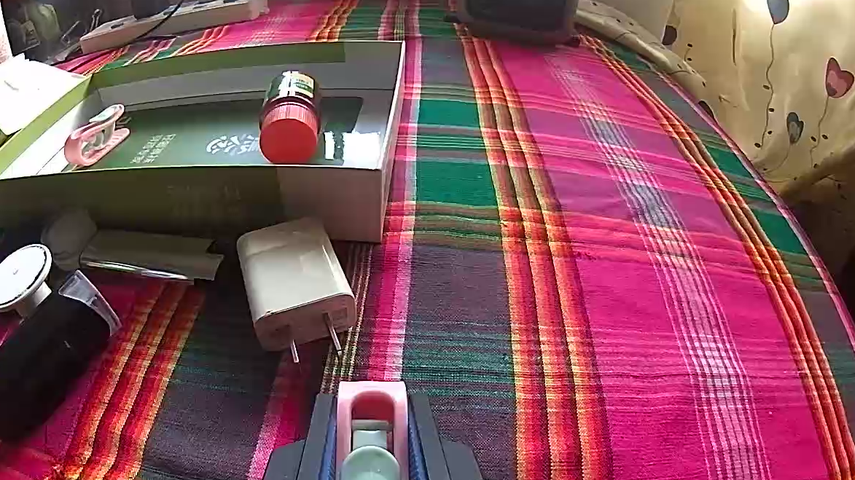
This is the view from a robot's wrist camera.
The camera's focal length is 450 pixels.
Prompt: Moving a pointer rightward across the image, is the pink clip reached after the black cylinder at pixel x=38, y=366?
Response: yes

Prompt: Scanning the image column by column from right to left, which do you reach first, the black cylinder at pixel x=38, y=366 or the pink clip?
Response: the pink clip

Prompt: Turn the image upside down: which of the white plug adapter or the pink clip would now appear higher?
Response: the pink clip

